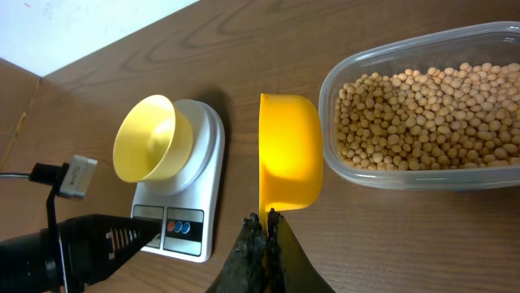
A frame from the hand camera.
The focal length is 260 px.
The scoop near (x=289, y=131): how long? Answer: Probably 4.7 cm.
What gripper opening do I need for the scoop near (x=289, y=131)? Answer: 2.5 cm, roughly.
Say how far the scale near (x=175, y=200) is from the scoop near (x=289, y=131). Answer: Best guess: 29.1 cm.
